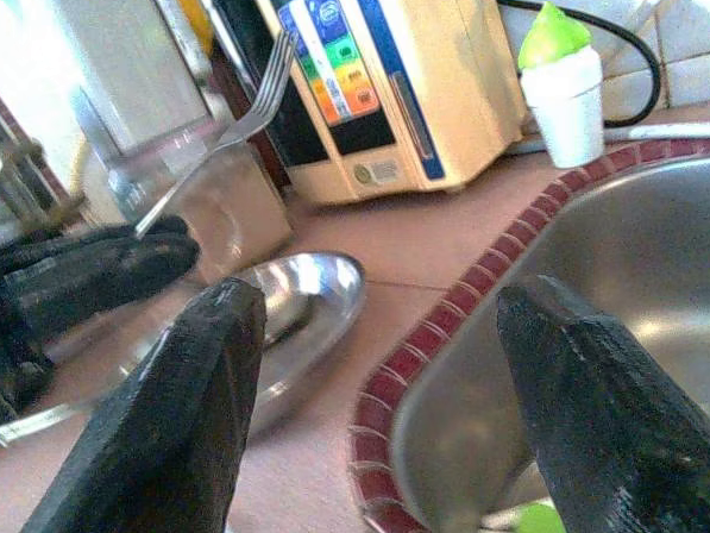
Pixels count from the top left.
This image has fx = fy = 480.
Q: What depth does the camera see point (523, 212) at?
A) 67.8 centimetres B) 34.7 centimetres
A: B
Q: What depth does the camera see point (491, 252) at?
A) 31.8 centimetres B) 69.3 centimetres C) 151.0 centimetres D) 14.6 centimetres
A: A
Q: How far is point (491, 252) located from point (1, 357)?
A) 43.0 centimetres B) 26.9 centimetres
A: B
Q: How far off is point (633, 239) from point (453, 400)?
A) 19.9 centimetres B) 53.8 centimetres C) 12.1 centimetres D) 32.7 centimetres
A: A
Q: Is point (520, 489) more in the foreground than point (1, 357)?
A) Yes B) No
A: B
